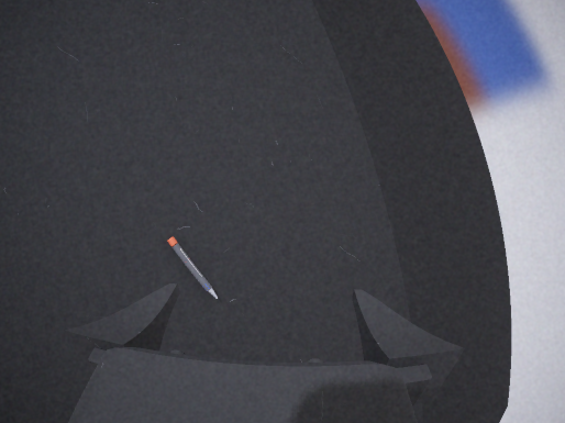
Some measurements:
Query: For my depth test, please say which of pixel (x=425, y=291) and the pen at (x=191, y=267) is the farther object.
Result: pixel (x=425, y=291)
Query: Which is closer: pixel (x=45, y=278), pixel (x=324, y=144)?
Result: pixel (x=45, y=278)
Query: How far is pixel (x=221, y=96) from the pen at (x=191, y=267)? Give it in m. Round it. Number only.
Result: 0.22
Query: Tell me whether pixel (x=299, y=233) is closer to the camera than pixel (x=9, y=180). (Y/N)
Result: N
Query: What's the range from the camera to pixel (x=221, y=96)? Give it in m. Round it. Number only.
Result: 0.35
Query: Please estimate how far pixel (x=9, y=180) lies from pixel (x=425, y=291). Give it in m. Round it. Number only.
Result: 2.34
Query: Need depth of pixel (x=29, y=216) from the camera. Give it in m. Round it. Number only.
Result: 0.21
